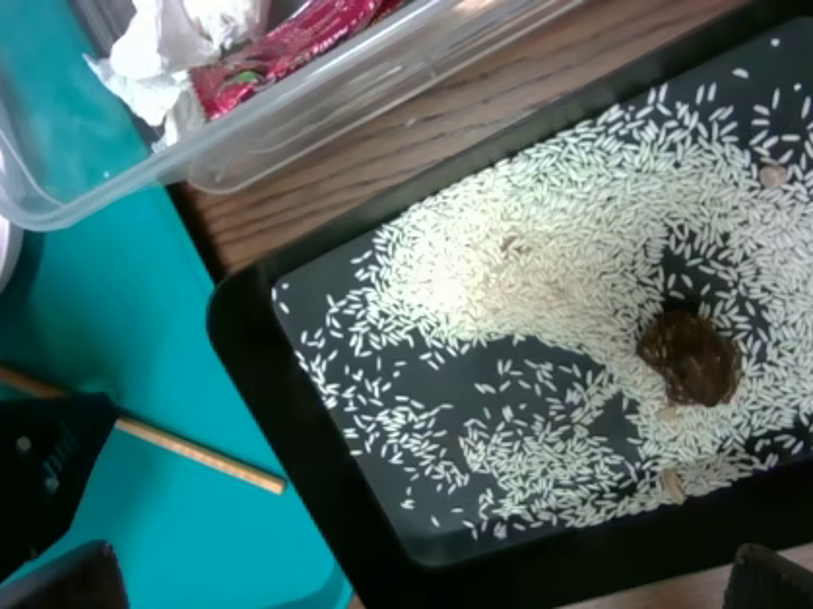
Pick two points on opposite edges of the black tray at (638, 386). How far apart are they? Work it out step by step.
Actual size ≈ 20.0 cm
Endpoints: (556, 103), (692, 568)
Size in the image = √((692 - 556)² + (568 - 103)²) = 484 px
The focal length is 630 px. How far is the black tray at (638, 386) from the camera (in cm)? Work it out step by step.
Depth = focal length · actual size / size in the image = 630 · 20.0 / 484 = 26.0 cm
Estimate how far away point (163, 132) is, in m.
0.258
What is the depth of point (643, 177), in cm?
24.5
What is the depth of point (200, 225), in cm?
29.6
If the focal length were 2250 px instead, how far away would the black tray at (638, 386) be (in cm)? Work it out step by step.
Depth = focal length · actual size / size in the image = 2250 · 20.0 / 484 = 93.0 cm
